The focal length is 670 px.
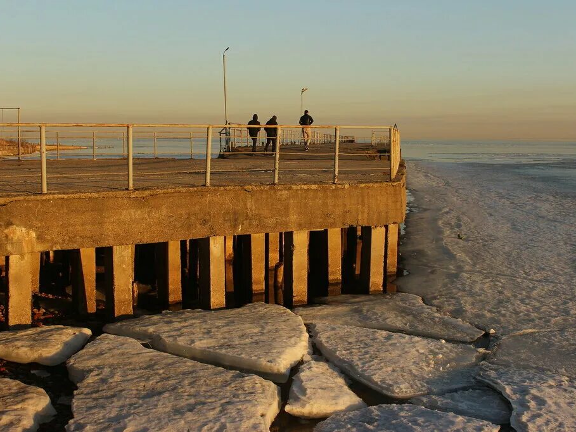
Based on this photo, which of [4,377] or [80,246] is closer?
[4,377]

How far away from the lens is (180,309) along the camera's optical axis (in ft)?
35.2

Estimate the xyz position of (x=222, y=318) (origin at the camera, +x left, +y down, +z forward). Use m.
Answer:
(0.95, 1.48, 9.66)

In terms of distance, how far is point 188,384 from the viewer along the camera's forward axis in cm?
717

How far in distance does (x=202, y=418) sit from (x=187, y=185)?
5.13 meters

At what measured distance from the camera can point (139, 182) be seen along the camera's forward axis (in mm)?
11476

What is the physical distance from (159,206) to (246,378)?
3514 millimetres

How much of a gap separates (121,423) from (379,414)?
8.19ft

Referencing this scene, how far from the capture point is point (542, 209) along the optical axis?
2516 centimetres

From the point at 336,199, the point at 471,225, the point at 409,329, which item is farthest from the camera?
the point at 471,225

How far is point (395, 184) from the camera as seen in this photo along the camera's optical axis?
12109 mm

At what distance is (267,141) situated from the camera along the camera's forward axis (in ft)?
78.4

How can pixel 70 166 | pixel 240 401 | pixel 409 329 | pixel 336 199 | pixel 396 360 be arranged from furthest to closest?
pixel 70 166 → pixel 336 199 → pixel 409 329 → pixel 396 360 → pixel 240 401

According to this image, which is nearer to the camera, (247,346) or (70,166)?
(247,346)

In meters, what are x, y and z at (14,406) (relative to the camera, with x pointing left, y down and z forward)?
(2.65, 1.85, 6.56)

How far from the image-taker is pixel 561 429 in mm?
6435

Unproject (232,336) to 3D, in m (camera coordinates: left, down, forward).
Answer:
(0.71, 1.55, 8.67)

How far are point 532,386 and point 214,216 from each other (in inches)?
205

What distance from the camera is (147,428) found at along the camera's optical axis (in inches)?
244

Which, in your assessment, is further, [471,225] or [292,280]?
[471,225]

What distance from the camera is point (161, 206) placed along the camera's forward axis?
9940 millimetres

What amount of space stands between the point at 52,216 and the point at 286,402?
168 inches

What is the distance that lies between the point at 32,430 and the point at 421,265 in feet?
33.5
